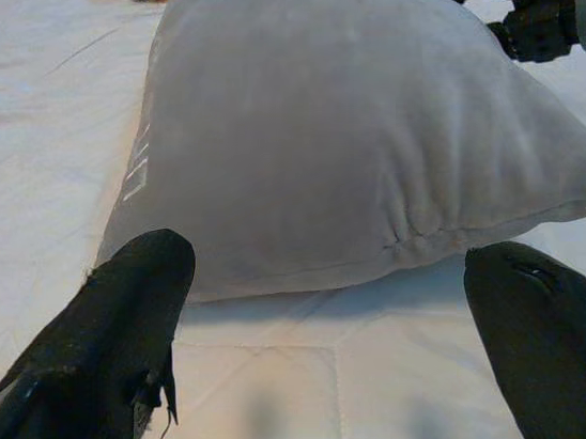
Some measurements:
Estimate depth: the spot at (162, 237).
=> About 3.7 in.
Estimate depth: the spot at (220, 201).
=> About 7.8 in.
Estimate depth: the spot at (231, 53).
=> About 8.5 in.
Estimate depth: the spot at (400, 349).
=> About 9.5 in.
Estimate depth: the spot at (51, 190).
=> About 14.2 in.
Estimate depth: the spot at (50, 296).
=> About 11.4 in.
